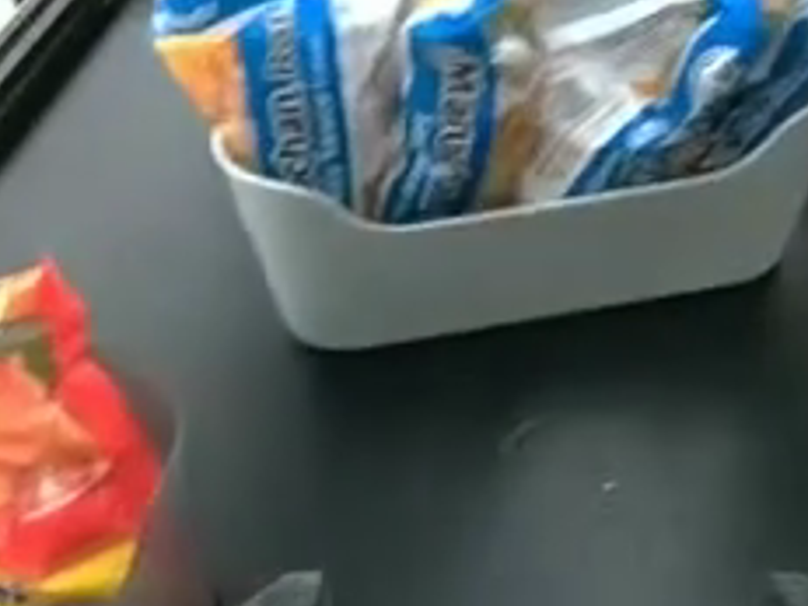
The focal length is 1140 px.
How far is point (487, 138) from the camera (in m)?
0.325
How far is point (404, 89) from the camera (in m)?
0.322
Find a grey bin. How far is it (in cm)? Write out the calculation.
Position in the image: (519, 257)
Edge pixels: (254, 245), (805, 196)
Apparent size = sqrt((805 - 254)^2 + (245 - 196)^2) = 553 px
Actual size ≈ 17.3 cm
Depth = focal length * actual size / apparent size = 1140 * 17.3 / 553 = 35.7 cm
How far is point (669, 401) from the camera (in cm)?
36.0
